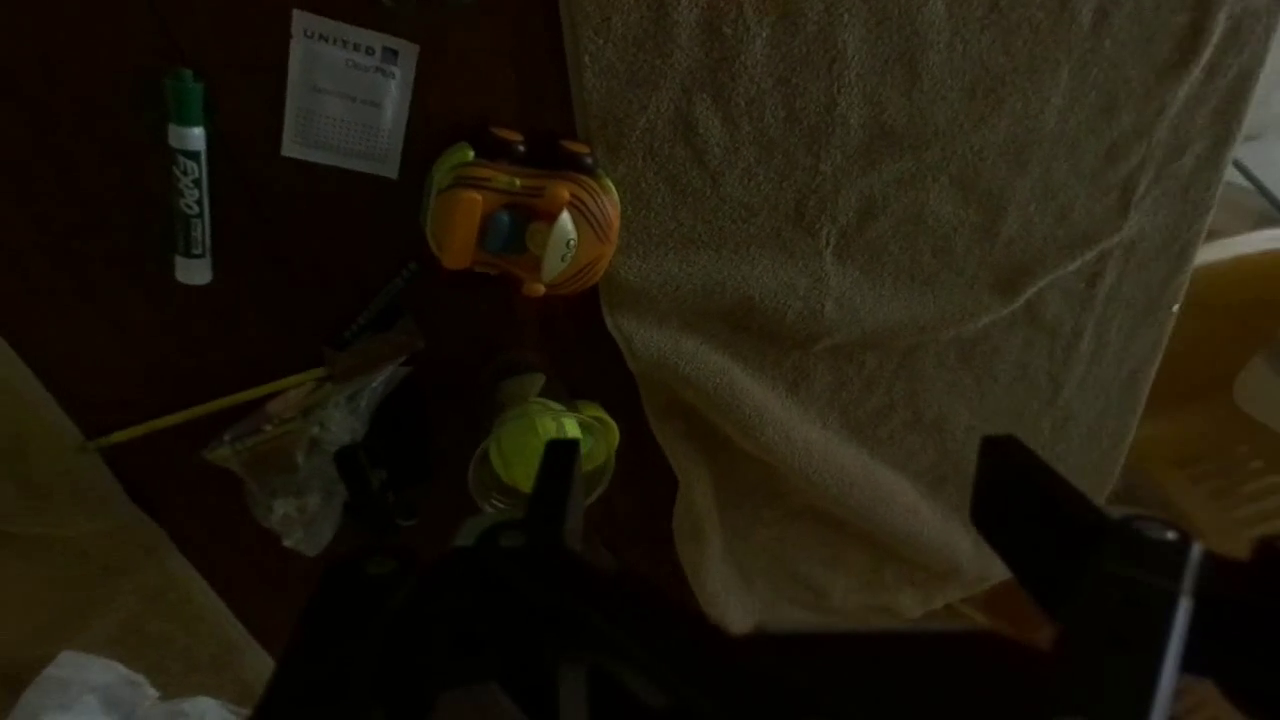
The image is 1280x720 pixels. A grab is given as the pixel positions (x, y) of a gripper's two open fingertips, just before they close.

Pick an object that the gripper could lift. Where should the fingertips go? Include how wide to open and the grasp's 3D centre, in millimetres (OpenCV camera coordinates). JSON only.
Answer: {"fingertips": [[151, 175], [232, 185]], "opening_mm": 39, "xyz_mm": [-254, -104, 412]}

